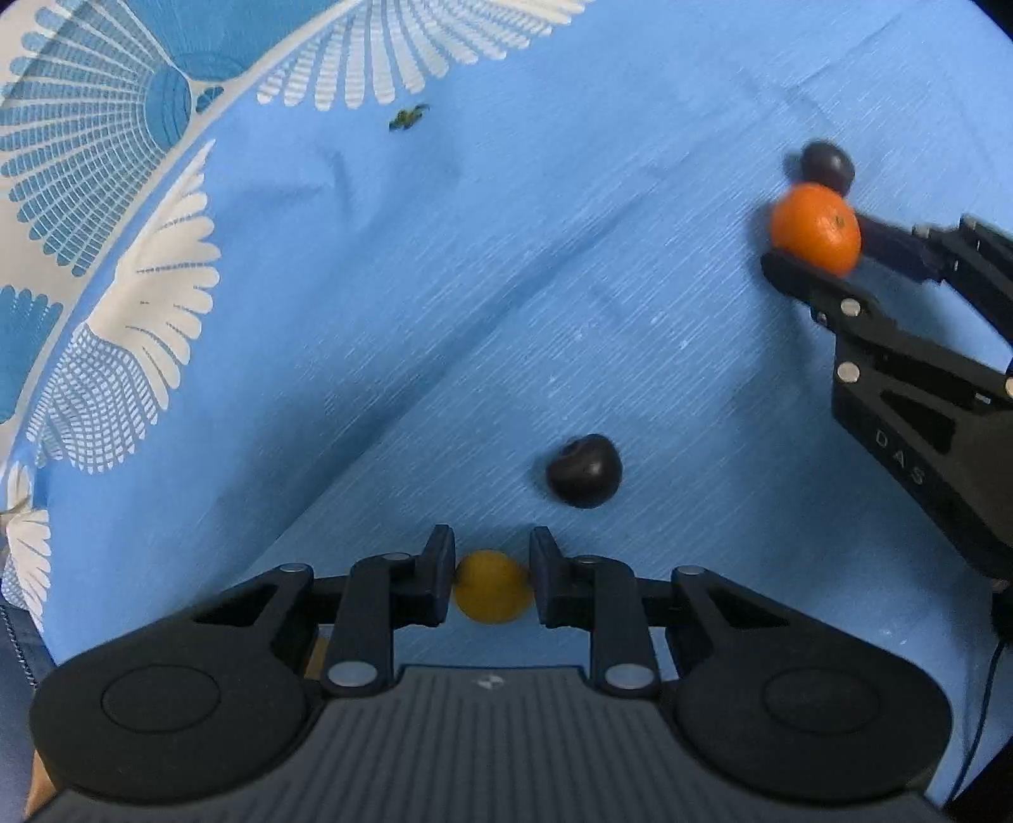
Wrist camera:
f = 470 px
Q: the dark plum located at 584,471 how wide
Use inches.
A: Around 1.0 inches across.
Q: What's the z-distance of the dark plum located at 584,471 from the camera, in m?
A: Approximately 0.147 meters.
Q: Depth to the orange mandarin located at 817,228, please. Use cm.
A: Estimated at 13.0 centimeters.
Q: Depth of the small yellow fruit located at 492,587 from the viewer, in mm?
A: Its depth is about 151 millimeters.
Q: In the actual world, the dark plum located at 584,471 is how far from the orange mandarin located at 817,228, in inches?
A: roughly 4.9 inches
